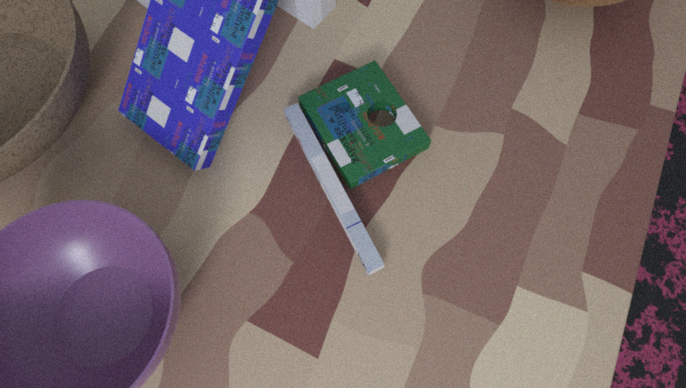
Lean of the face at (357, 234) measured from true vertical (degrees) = 90
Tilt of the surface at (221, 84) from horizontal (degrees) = 41
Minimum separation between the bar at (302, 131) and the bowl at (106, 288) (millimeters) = 110
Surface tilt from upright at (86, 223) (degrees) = 28
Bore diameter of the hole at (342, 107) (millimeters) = 11
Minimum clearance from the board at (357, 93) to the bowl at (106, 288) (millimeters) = 127
